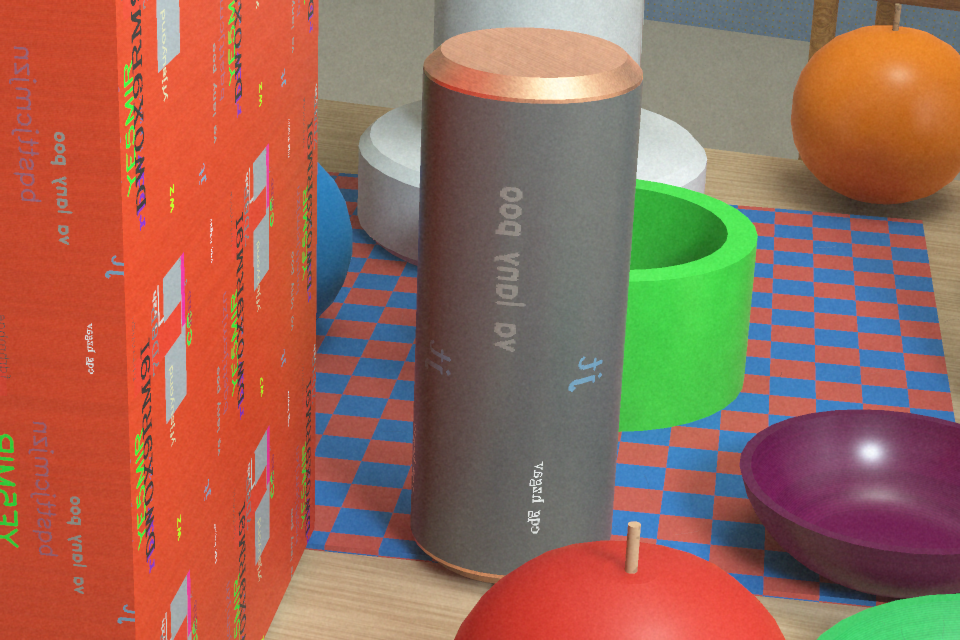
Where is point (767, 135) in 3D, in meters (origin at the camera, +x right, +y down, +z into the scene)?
(0.457, -0.293, 3.296)

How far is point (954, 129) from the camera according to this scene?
30.72 inches

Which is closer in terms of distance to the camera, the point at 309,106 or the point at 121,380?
the point at 121,380

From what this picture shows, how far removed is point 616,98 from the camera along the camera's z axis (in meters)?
0.484

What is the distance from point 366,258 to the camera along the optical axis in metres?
0.739

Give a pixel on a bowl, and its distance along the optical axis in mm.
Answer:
[862, 497], 569 mm

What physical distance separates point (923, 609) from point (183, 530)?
177mm

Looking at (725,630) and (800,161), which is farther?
(800,161)

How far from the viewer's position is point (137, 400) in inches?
14.65

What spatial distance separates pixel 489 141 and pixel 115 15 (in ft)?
0.510

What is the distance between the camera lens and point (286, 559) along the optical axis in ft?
1.701

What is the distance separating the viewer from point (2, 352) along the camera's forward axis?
366 millimetres

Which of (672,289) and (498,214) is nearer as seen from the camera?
(498,214)

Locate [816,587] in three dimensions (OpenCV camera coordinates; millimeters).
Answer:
(87, 69, 534)

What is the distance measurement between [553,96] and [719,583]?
127mm

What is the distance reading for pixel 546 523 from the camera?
1.705 feet

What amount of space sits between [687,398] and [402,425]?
0.085m

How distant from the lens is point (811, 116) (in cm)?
79.1
